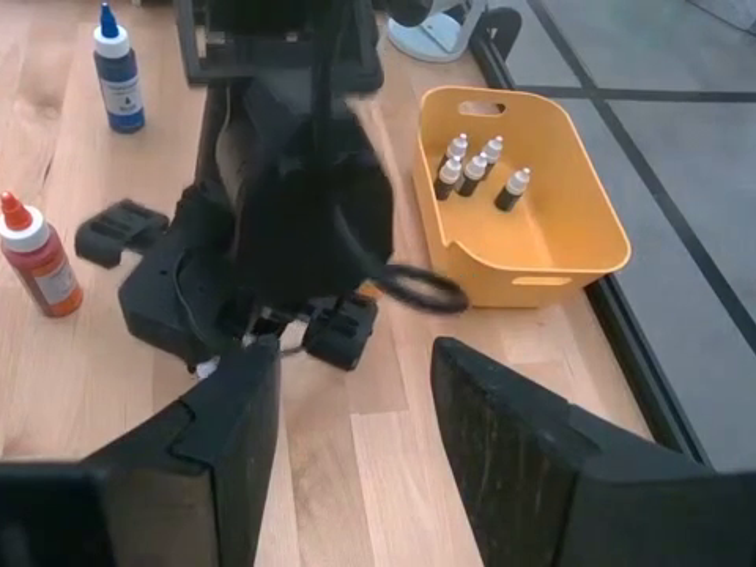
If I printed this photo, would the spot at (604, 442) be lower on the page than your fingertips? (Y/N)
Y
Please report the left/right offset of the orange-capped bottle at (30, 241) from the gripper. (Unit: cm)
left: 18.3 cm
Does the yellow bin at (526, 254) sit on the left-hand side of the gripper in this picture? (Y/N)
N
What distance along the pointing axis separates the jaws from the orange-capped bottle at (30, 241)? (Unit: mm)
207 mm
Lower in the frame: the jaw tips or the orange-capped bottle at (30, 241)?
the jaw tips
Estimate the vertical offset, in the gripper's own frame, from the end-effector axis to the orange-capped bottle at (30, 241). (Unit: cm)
down: 3.3 cm
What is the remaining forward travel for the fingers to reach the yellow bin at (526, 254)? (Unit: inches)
14.2 in
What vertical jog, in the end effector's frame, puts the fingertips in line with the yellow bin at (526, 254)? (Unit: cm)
down: 9.0 cm
